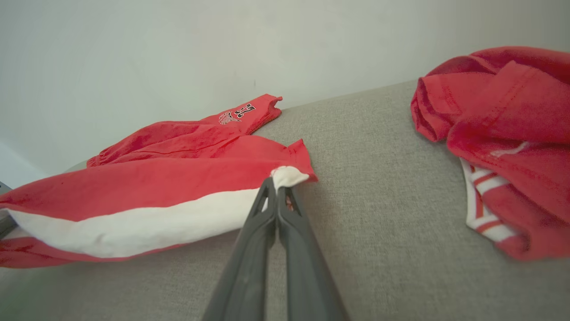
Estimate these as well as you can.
depth from camera for the pale wall at (177, 54)
A: 88.0 centimetres B: 45.9 centimetres

B

The surface at (394, 179) further away than the surface at (235, 69)?
A: No B: Yes

A

Give the 3D distance separating the pale wall at (177, 54) and the surface at (235, 69).
A: 2.8 centimetres B: 7.6 centimetres C: 4.6 centimetres D: 12.6 centimetres

D

For this image, determine the depth of the surface at (353, 84).
A: 10.9 centimetres B: 17.3 centimetres C: 44.2 centimetres D: 27.7 centimetres

C

Which is nearer to the camera, would you say: the surface at (372, 274) or the surface at (57, 52)?
A: the surface at (57, 52) B: the surface at (372, 274)

B

Who's farther from the camera here, the surface at (160, 277) or the surface at (122, 49)?
A: the surface at (122, 49) B: the surface at (160, 277)

A

